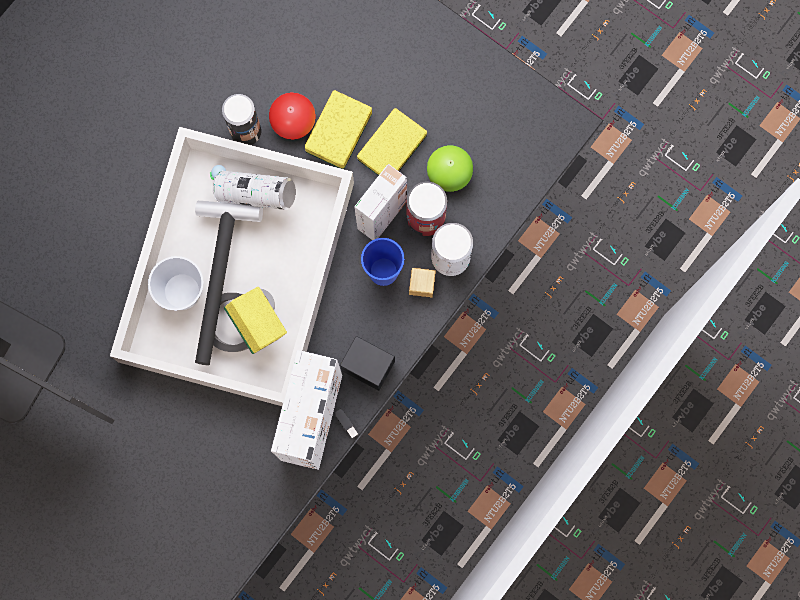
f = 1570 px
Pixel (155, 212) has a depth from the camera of 2.60 m.
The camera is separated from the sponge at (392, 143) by 2.67 m.
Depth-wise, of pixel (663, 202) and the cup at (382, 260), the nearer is the cup at (382, 260).
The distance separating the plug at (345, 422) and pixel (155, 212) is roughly 0.47 m.
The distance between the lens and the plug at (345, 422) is 2.60 m.
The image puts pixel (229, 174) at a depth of 2.61 m.
